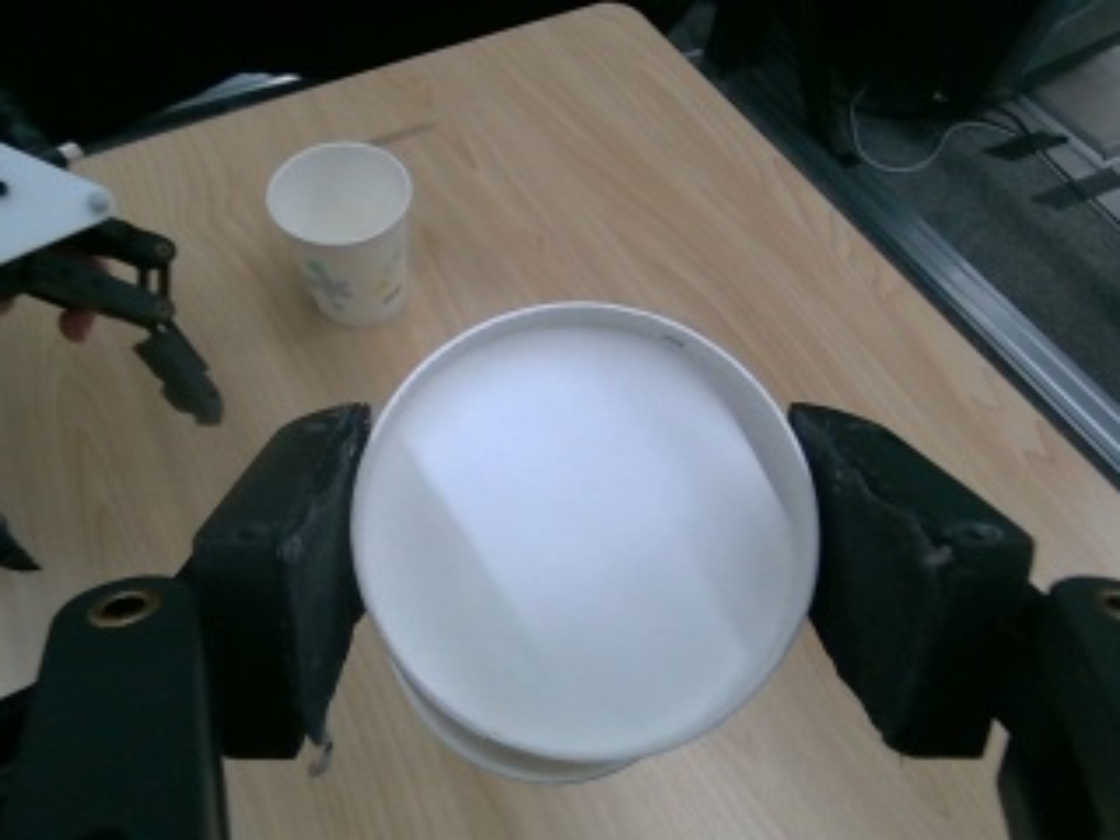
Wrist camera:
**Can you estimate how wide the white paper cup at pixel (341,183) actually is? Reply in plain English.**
Something like 2.6 inches.

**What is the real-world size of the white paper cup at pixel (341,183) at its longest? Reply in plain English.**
It measures roughly 3.6 inches.

